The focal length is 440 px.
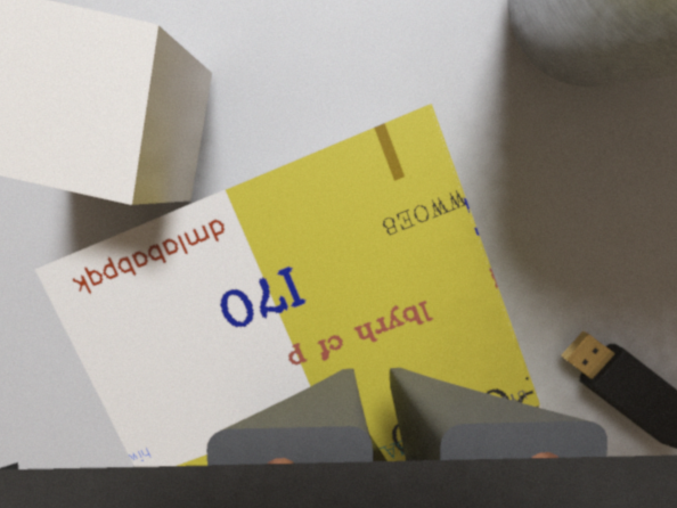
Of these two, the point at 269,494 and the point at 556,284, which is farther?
the point at 556,284

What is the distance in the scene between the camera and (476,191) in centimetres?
15.7

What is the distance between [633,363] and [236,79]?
0.169m

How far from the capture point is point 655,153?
0.154 metres

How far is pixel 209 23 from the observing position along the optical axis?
0.493 feet

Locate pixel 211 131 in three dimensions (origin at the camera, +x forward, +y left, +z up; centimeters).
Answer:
(15.5, 4.5, 4.3)

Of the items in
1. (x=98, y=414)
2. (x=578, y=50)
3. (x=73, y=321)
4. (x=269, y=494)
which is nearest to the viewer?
(x=269, y=494)

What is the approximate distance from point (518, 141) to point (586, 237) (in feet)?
0.138

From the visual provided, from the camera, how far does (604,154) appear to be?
15.5 centimetres

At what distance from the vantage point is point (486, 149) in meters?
0.155

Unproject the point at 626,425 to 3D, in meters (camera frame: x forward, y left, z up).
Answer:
(0.168, -0.108, -0.065)

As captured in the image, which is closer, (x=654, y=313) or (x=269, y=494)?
(x=269, y=494)

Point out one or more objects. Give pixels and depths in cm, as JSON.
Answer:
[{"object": "block", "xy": [83, 100], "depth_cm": 11.1}, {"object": "book", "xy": [292, 295], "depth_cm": 14.1}, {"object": "USB stick", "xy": [634, 390], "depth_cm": 15.6}]

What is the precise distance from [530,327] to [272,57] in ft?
0.434

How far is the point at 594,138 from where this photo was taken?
154 millimetres

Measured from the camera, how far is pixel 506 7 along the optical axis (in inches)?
5.85

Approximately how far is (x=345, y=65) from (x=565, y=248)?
0.329ft

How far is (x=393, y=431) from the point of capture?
0.147 metres
